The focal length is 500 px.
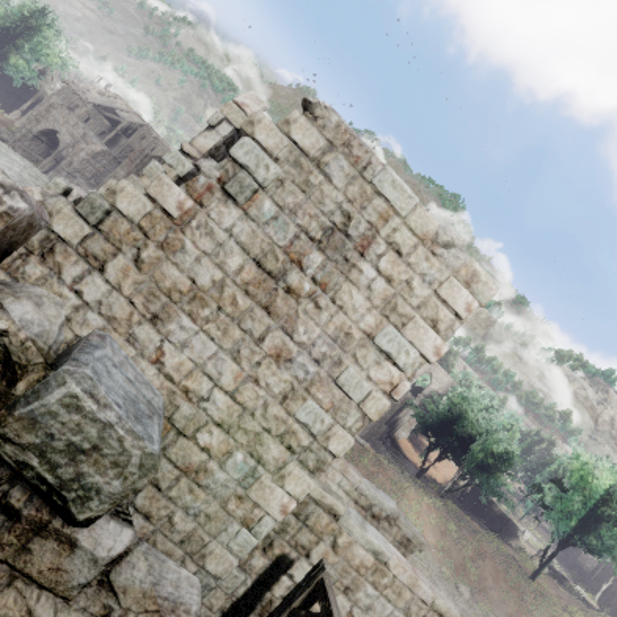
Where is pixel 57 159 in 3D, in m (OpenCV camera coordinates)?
(-22.50, -13.76, 48.35)

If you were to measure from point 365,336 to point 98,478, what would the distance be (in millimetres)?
5521

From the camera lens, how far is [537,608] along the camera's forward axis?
38.0 m

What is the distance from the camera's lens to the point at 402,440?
64429 millimetres

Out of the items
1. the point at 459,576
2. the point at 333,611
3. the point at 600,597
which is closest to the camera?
the point at 333,611

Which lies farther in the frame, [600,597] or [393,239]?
[600,597]

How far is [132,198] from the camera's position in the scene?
7.38m

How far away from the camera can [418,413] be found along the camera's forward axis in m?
50.7

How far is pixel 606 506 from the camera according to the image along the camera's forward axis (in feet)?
128

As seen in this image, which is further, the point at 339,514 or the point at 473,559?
the point at 473,559

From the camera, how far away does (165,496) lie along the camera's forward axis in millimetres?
7874

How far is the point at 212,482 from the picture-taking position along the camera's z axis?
7895mm

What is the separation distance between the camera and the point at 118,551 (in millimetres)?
2846

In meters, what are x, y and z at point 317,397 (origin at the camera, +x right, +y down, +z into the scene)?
(0.20, 1.36, 7.87)

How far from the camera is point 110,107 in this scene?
59.9m

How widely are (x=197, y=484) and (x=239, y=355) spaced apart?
6.58ft

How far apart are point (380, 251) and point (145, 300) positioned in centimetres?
354

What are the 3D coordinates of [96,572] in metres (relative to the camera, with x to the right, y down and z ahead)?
(-1.07, 1.36, 2.84)

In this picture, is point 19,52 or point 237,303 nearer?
point 237,303

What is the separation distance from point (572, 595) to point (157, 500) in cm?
5056

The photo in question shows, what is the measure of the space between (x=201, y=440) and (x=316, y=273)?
2995 millimetres

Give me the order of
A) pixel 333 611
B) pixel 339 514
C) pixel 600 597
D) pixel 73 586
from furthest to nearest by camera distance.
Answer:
pixel 600 597 > pixel 339 514 > pixel 333 611 > pixel 73 586

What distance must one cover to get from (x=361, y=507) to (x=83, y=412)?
11.2m
